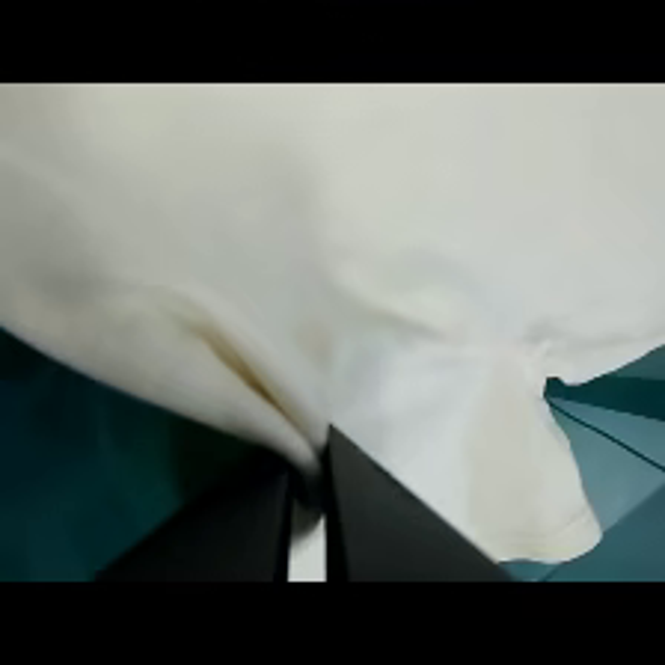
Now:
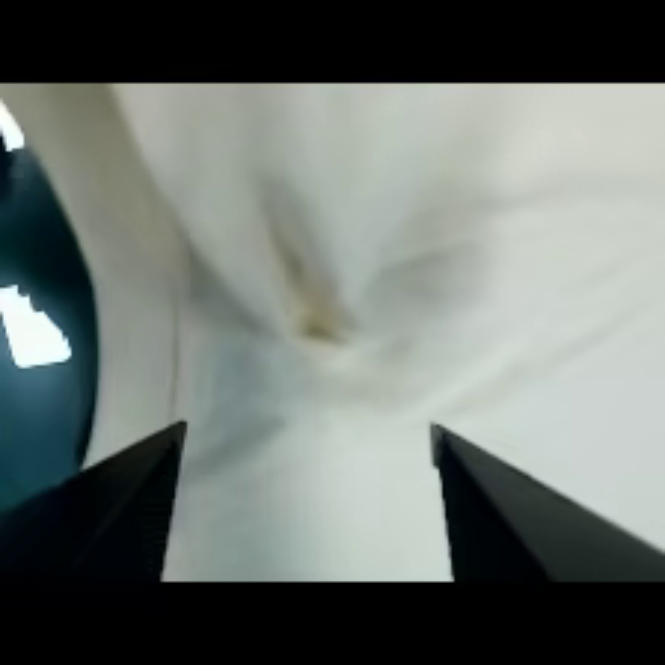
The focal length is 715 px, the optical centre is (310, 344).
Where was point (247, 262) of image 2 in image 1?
out of view
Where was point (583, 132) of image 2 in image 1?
out of view
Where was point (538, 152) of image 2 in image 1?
out of view
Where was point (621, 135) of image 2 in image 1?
out of view
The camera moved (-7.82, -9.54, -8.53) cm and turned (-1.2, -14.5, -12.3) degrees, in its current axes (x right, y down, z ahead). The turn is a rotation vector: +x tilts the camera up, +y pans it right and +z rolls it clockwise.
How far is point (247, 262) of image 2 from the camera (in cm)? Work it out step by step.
Match in image 1: out of view, so can't triangulate
Depth ≈ 24.4 cm
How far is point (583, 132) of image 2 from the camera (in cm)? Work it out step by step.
Match in image 1: out of view, so can't triangulate
Depth ≈ 26.6 cm
